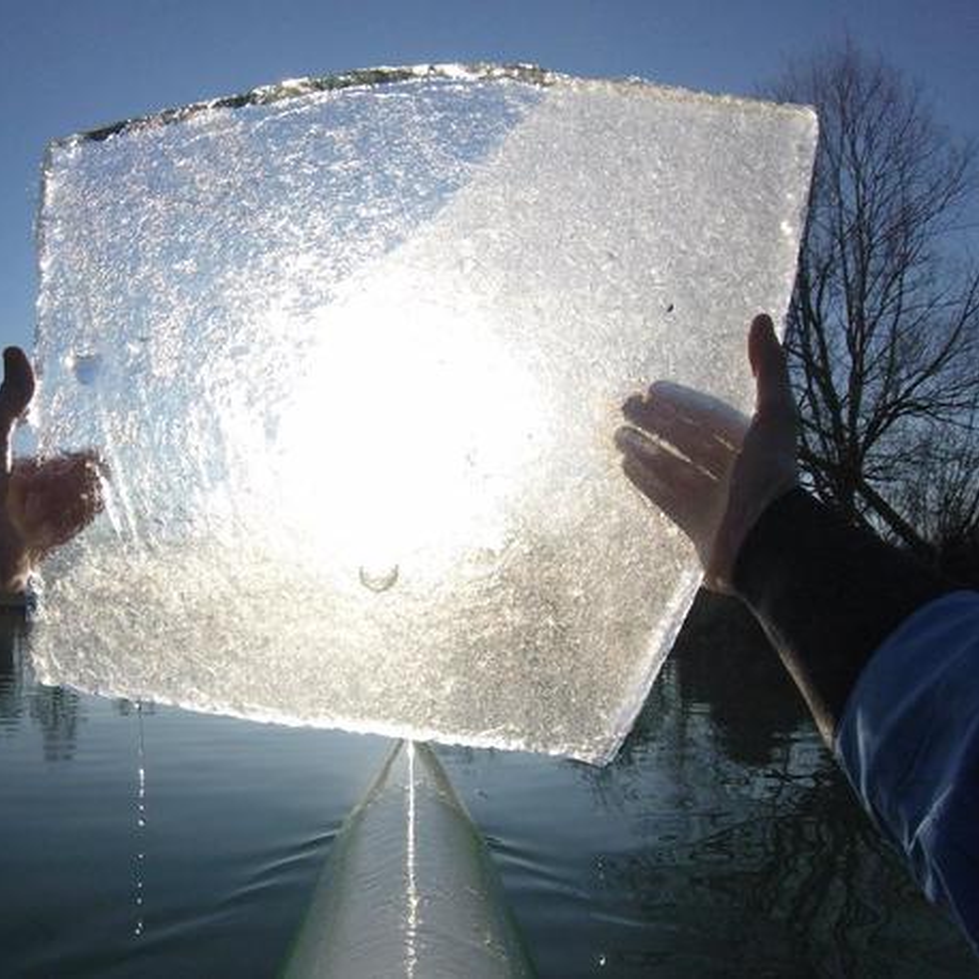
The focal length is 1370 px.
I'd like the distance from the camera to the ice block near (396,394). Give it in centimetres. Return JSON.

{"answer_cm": 73.2}

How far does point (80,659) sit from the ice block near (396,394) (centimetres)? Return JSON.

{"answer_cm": 22.1}

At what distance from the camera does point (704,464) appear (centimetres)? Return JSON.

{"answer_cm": 64.6}

